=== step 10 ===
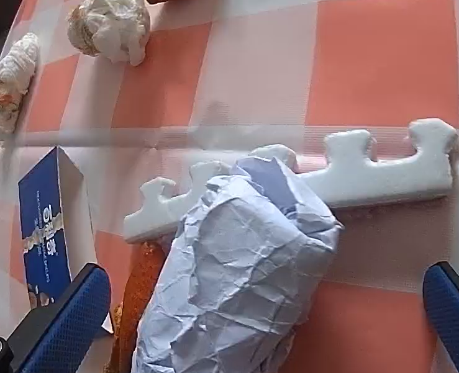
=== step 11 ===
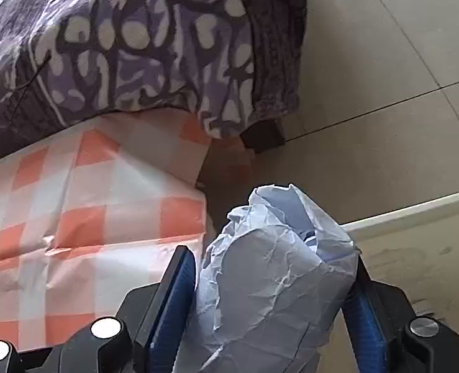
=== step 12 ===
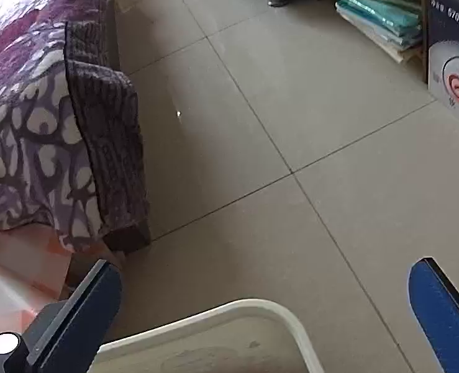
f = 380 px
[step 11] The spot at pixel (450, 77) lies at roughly 21.2 inches from the camera.
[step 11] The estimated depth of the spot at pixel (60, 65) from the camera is 16.7 inches.
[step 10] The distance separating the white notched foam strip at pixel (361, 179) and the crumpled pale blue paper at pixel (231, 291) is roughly 2.1 inches.
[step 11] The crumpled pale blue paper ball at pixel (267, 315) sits 3.7 inches from the camera.
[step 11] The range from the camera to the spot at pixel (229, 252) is 3.9 inches.
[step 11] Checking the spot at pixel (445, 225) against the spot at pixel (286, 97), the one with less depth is the spot at pixel (445, 225).
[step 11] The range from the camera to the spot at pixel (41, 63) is 16.9 inches.
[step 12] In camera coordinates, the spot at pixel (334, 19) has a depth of 35.5 inches.
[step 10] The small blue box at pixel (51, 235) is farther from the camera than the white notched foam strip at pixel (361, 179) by 3.2 inches.
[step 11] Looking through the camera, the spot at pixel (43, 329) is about 11.8 inches away.
